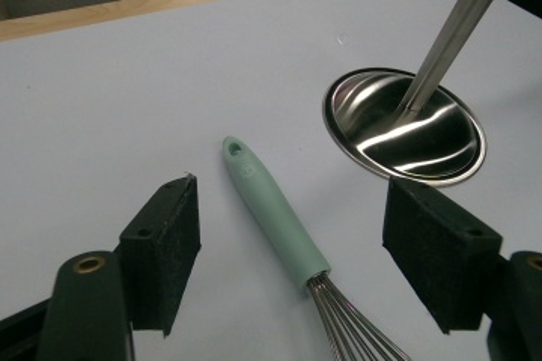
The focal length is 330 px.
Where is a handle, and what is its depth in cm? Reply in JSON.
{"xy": [303, 259], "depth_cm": 18.6}
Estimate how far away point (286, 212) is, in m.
0.206
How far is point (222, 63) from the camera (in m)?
0.324
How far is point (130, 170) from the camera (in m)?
0.243
